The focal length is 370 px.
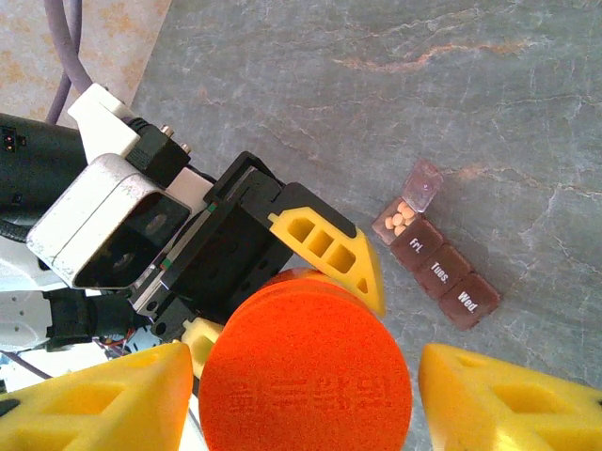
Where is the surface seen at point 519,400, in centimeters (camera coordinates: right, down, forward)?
(4.2, 3.5, 7.2)

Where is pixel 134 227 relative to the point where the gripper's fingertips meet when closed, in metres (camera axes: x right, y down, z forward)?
(-0.058, -0.033, 0.030)

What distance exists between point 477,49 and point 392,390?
1.004 feet

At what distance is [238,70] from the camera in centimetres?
47.1

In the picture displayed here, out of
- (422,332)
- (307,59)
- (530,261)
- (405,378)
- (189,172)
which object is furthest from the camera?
(307,59)

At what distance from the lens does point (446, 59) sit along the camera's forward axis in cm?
31.4

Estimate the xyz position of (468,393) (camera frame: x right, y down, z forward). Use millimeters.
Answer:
(30, 32, 67)

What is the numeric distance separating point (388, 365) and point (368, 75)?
329 mm

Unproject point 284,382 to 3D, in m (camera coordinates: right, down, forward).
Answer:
(-0.005, 0.037, 0.084)

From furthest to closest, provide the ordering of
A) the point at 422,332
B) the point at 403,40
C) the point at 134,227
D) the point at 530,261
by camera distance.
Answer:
the point at 403,40 > the point at 422,332 > the point at 530,261 > the point at 134,227

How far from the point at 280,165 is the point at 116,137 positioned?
0.291 m

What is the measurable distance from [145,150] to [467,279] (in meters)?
0.237

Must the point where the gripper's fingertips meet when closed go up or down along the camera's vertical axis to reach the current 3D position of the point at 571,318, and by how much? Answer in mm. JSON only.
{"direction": "down", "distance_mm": 32}

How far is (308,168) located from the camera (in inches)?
15.57

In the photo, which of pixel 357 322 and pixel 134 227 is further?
pixel 134 227

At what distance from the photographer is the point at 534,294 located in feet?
0.870

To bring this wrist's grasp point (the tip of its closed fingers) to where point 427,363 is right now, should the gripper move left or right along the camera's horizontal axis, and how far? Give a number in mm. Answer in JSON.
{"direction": "right", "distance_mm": 29}

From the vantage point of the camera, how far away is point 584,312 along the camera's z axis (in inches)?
9.74

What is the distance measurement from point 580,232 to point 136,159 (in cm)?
28.0

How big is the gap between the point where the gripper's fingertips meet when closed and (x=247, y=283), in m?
0.113

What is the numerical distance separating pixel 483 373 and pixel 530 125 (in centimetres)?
26.2

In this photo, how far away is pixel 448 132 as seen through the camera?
12.17 inches

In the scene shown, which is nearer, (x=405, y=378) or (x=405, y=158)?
(x=405, y=378)

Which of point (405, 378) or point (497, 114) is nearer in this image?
point (405, 378)

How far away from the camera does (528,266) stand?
0.269 meters

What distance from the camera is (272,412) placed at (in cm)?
8.3

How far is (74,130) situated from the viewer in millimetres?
200
